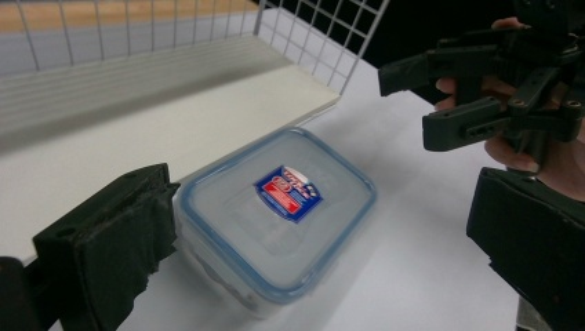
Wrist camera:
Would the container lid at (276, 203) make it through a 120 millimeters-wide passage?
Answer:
Yep.
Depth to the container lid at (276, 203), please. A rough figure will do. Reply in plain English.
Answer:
Along the camera's viewing axis, the container lid at (276, 203) is 178 millimeters out.
